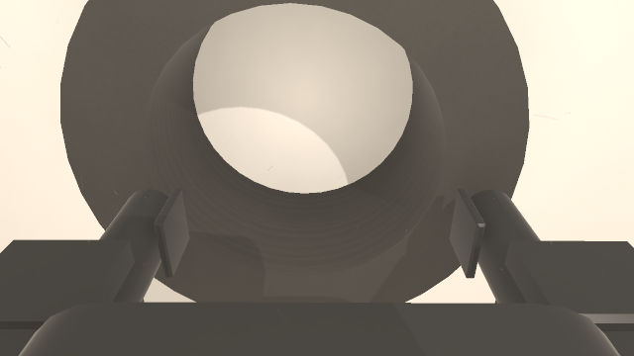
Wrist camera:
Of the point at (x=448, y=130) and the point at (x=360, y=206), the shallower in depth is the point at (x=448, y=130).
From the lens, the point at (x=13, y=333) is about 69 mm away.
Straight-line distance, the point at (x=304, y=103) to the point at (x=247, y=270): 61 mm.
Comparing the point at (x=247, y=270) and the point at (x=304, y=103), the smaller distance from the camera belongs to the point at (x=247, y=270).
